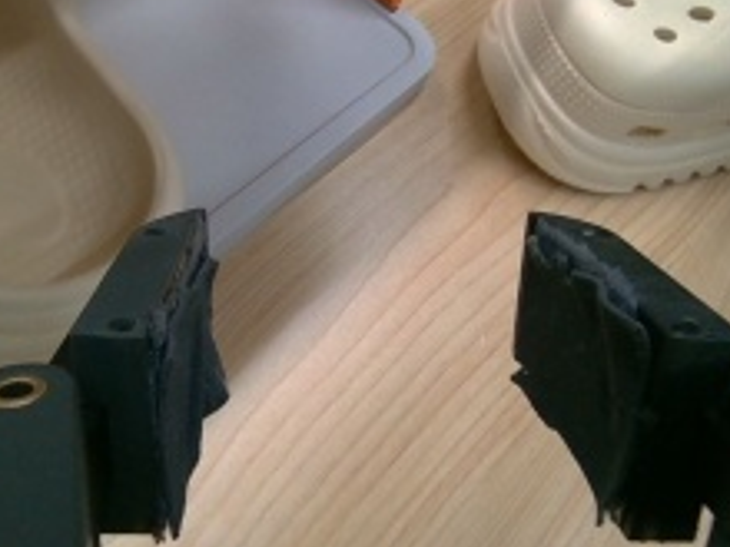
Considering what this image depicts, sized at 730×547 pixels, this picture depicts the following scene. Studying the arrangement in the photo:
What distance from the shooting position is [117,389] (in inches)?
2.90

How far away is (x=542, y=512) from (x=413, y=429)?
0.05 metres

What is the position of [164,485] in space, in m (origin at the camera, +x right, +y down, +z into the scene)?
(-0.022, 0.023, 0.078)

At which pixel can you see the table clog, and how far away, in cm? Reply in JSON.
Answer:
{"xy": [721, 44], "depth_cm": 26.8}

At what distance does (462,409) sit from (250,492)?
7.6 cm

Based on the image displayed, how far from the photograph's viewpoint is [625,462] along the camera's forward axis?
0.08 metres

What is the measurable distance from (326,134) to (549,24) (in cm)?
9.0

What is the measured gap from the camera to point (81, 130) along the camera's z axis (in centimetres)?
19.7

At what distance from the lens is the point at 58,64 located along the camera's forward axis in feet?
0.64

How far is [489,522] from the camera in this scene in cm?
23.0

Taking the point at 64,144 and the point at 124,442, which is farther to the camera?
the point at 64,144

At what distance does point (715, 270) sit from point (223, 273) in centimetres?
20.0

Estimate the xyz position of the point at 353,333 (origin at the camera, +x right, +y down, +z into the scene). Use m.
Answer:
(-0.005, 0.020, 0.246)

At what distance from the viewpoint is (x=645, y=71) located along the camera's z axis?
259 mm

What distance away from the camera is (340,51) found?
0.29 metres

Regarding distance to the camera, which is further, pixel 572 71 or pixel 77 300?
pixel 572 71

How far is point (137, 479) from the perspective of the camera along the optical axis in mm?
77

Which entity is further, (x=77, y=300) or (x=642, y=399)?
(x=77, y=300)
